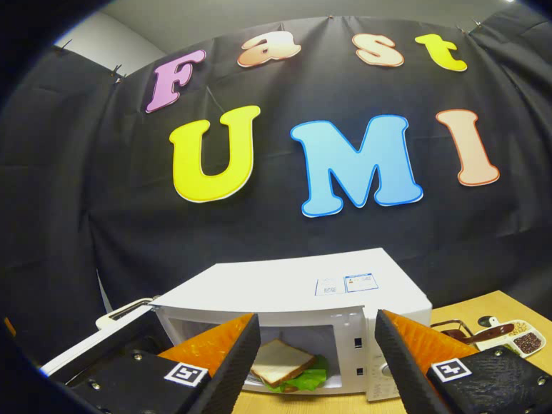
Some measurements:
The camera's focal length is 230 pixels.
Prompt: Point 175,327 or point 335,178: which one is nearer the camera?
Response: Point 175,327

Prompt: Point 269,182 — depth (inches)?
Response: 25.1 inches

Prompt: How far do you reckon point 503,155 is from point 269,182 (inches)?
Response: 31.2 inches

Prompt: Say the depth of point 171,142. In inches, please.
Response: 28.0 inches

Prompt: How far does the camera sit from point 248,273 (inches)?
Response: 18.4 inches

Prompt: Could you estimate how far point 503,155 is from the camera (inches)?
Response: 18.1 inches

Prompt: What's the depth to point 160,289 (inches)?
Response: 27.6 inches

